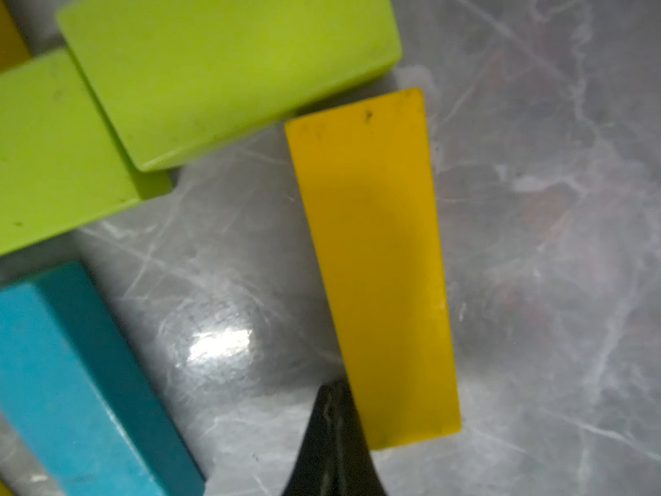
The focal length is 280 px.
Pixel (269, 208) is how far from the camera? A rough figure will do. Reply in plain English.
76 mm from the camera.
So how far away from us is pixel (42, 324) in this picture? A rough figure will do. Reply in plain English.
About 68 mm from the camera.
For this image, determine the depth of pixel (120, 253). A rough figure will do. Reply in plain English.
Roughly 77 mm from the viewpoint.
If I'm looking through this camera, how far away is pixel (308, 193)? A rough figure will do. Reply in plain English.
Close to 60 mm.
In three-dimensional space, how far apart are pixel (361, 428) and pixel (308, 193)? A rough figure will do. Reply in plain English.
Somewhere around 60 mm.
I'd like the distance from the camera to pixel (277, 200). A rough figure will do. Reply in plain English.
75 mm or so.
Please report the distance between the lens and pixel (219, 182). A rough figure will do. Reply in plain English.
Depth: 73 mm.
